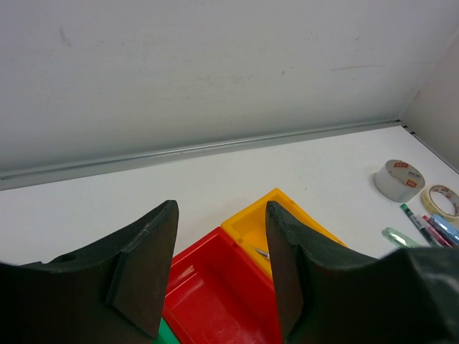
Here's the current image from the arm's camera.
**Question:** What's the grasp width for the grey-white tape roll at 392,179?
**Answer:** I'd put it at 0.082 m.

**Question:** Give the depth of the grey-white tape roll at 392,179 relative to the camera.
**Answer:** The camera is 0.556 m from the grey-white tape roll at 392,179.

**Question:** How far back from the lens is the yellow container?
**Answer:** Somewhere near 0.425 m.

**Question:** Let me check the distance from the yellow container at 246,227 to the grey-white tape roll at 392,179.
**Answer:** Roughly 0.335 m in a straight line.

